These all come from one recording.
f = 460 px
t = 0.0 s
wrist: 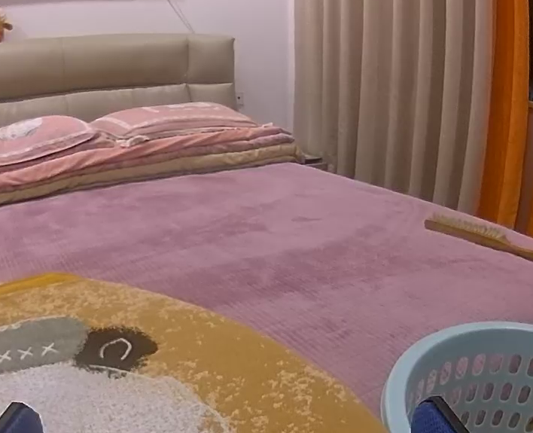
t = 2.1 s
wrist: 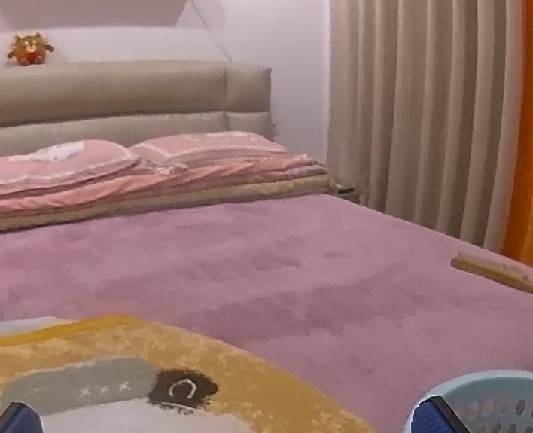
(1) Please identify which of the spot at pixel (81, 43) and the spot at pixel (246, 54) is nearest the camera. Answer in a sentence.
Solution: Of the spot at pixel (81, 43) and the spot at pixel (246, 54), the camera is closer to the spot at pixel (81, 43).
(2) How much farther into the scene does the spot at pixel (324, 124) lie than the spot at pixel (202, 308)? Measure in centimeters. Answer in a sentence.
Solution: The distance from the camera to the spot at pixel (324, 124) exceeds that to the spot at pixel (202, 308) by 207.4 cm.
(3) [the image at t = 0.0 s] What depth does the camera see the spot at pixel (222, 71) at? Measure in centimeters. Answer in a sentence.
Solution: Seen from the camera, the spot at pixel (222, 71) lies at a depth of 244.2 cm.
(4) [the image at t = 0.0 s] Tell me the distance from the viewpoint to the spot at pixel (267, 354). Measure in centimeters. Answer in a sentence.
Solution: The depth at the spot at pixel (267, 354) is 28.5 cm.
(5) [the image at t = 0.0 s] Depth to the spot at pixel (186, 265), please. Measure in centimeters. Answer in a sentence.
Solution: The distance between the lens and the spot at pixel (186, 265) is 90.2 cm.
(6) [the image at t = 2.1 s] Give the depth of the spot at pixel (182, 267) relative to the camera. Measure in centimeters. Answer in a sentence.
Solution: The distance from the camera to the spot at pixel (182, 267) comes out to 112.9 cm.
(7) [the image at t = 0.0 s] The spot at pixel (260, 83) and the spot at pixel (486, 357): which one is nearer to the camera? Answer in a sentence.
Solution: Between the spot at pixel (260, 83) and the spot at pixel (486, 357), the one that comes first in depth is the spot at pixel (486, 357).
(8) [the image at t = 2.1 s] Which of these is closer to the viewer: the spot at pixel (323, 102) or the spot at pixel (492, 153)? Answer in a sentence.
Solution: Looking at the spot at pixel (323, 102) and the spot at pixel (492, 153), the camera sits closer to the spot at pixel (492, 153).
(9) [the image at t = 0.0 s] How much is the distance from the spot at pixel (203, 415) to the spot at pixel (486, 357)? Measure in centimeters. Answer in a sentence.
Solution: The spot at pixel (486, 357) lies at a distance from the spot at pixel (203, 415) of about 27.3 cm.
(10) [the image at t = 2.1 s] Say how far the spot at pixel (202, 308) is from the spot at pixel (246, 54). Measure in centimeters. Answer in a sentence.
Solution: The straight-line distance between the spot at pixel (202, 308) and the spot at pixel (246, 54) is 204.4 cm.
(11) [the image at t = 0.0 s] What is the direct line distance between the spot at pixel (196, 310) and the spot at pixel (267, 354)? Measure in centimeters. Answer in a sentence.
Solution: The Euclidean distance from the spot at pixel (196, 310) to the spot at pixel (267, 354) measures 7.5 cm.
